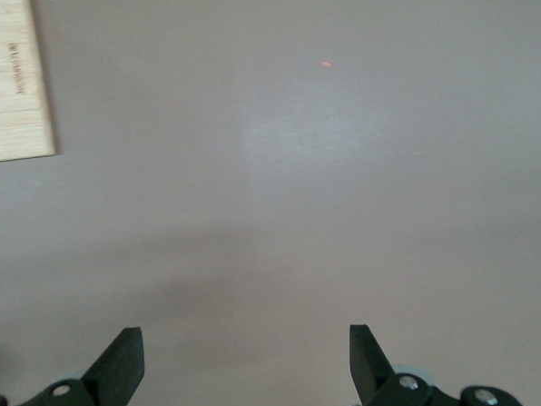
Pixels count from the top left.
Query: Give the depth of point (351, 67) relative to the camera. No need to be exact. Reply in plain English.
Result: Maybe 21 inches.
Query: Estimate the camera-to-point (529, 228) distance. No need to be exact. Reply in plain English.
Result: 23 inches, roughly.
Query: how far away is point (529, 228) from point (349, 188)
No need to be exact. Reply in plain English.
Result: 12 inches
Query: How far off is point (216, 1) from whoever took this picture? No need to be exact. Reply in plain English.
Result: 20 inches or so.
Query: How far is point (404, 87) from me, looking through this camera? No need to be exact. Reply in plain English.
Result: Roughly 21 inches.
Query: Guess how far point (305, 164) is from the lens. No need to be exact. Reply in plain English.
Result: Point (305, 164) sits about 21 inches away.
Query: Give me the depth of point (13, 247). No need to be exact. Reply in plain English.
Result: Point (13, 247) sits about 20 inches away.
